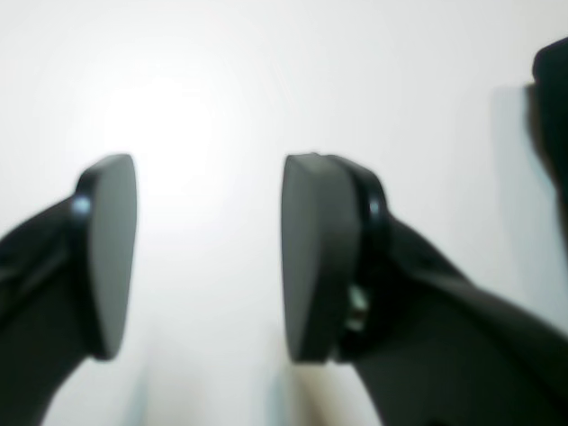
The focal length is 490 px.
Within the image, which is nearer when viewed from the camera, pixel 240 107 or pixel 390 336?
pixel 390 336

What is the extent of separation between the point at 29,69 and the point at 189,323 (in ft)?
0.423

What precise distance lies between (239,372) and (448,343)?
0.352 feet

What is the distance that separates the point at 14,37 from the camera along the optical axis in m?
0.202

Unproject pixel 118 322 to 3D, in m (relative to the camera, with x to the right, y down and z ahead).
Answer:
(-0.034, 0.023, 0.098)

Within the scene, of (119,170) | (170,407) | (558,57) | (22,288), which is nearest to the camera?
(22,288)

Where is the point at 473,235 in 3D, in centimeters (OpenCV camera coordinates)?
(6.9, 0.8, 19.3)

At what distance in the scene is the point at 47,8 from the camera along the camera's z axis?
0.208 meters

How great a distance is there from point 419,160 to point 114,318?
0.143 meters

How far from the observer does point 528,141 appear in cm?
21.0

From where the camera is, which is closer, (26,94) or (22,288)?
(22,288)

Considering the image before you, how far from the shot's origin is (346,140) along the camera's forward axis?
7.93 inches

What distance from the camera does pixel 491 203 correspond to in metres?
0.198

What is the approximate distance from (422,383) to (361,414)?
0.096m

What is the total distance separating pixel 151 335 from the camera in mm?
167

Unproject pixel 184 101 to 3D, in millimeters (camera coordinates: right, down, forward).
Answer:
(-42, -46, 200)

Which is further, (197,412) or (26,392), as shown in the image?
(197,412)

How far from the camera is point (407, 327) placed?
82 millimetres

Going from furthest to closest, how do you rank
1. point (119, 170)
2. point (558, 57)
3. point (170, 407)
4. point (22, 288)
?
point (558, 57) → point (170, 407) → point (119, 170) → point (22, 288)

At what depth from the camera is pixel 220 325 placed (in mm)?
171

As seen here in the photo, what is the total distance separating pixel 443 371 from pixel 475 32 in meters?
0.191

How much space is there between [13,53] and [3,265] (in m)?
0.166

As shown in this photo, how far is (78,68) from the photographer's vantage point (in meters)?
0.200
